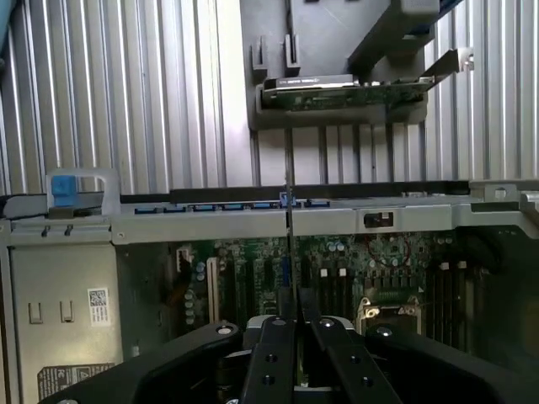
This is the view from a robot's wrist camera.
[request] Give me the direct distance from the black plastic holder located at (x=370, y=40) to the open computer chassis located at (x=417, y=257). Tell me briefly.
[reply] Close to 23.8 cm.
